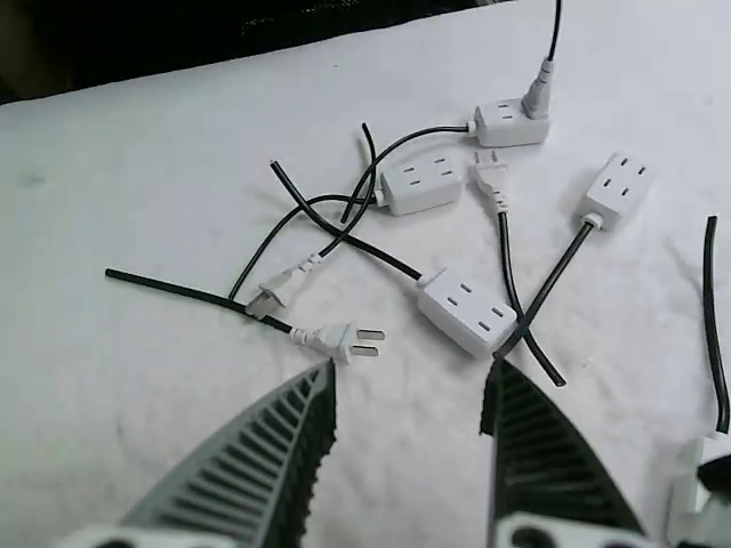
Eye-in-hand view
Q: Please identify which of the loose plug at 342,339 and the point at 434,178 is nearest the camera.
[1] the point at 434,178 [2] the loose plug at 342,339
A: 2
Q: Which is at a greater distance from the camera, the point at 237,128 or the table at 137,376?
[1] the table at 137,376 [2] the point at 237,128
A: 2
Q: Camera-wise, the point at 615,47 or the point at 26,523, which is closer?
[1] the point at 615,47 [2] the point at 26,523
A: 2
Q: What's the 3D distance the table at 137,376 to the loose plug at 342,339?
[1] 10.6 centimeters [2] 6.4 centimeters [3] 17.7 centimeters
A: 1
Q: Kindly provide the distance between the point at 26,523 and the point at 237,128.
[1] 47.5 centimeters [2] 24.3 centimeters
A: 2
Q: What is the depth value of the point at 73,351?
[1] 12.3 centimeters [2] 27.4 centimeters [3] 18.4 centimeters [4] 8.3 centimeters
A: 2
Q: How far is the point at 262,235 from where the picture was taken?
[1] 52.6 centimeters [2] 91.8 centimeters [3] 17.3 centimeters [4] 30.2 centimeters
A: 4
